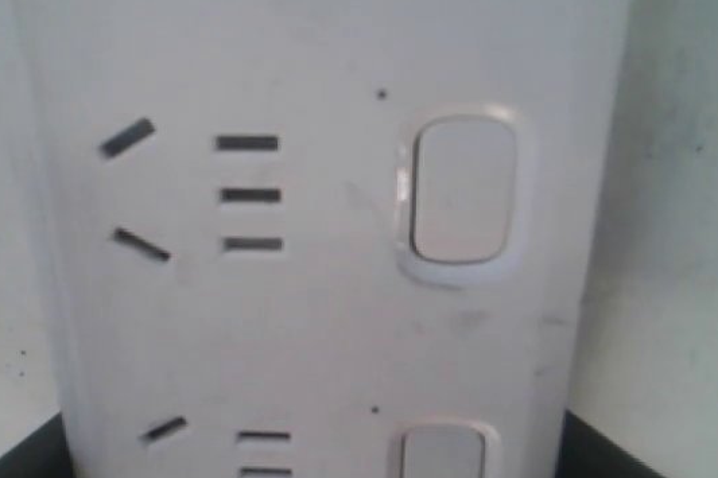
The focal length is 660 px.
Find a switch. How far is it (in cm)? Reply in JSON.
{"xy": [443, 454], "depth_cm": 8.3}
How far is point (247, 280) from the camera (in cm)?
7.5
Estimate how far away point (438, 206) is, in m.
0.070
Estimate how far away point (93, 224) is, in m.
0.074
